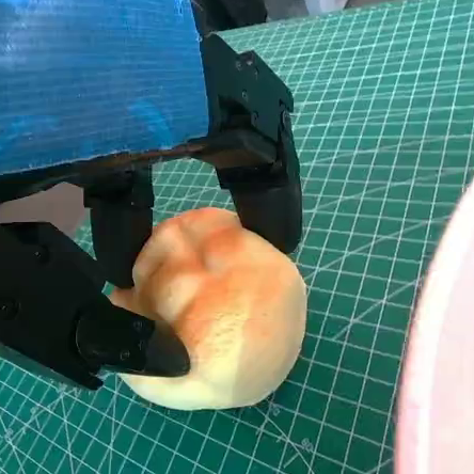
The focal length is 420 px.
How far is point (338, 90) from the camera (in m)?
0.24
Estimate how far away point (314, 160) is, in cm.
21.6
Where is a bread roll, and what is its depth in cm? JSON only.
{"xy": [210, 279], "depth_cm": 12.5}
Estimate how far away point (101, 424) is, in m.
0.18
